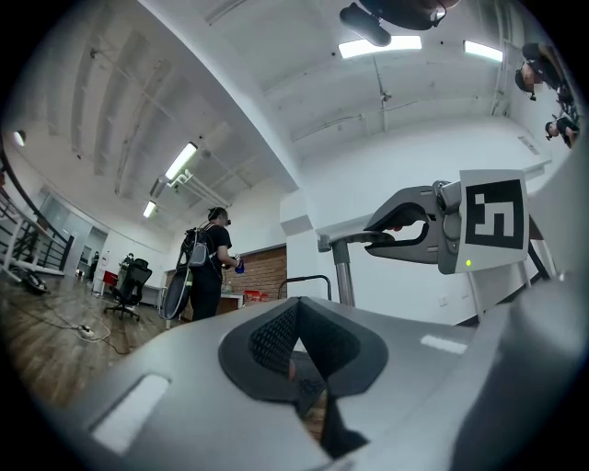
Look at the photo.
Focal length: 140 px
Say how much deeper the spot at pixel x=258, y=173 sits than the spot at pixel x=244, y=150. Measure in m. Leave out the unit. 0.96
Does the camera see the spot at pixel x=383, y=301 from a shorter distance than the spot at pixel x=372, y=151? yes
Do you think the spot at pixel x=389, y=132 or the spot at pixel x=354, y=253 is closer to the camera? spot at pixel x=354, y=253
Estimate the distance between the camera and the spot at pixel x=225, y=174. Measure in m. Leave out the unit. 5.41
